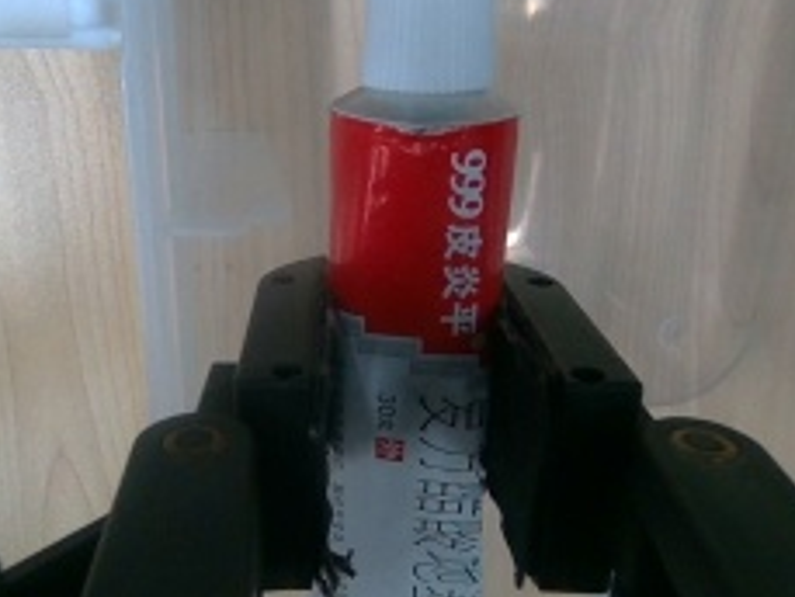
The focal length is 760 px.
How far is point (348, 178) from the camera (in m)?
0.088
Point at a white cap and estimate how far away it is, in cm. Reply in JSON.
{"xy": [428, 1], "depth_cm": 8.3}
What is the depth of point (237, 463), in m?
0.069
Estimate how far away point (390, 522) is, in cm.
9.2
